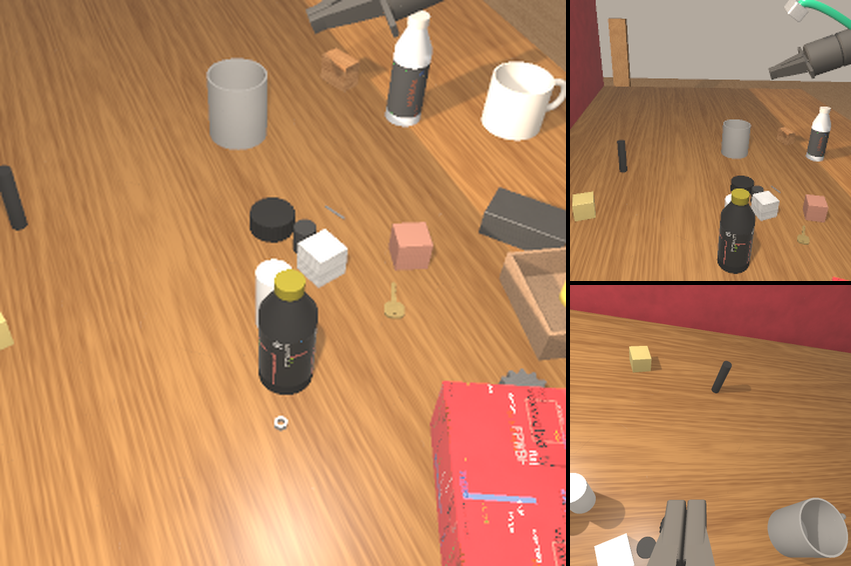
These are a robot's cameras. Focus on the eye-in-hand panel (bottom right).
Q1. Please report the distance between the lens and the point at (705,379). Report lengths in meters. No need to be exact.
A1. 0.57 meters.

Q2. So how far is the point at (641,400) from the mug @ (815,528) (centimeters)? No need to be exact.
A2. 43 centimeters.

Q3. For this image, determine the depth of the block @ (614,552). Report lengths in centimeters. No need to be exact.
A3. 30 centimeters.

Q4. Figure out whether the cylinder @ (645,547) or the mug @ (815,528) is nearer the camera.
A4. The cylinder.

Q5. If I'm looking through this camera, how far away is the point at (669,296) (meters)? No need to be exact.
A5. 0.57 meters.

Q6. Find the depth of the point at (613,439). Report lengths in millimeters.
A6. 425 millimeters.

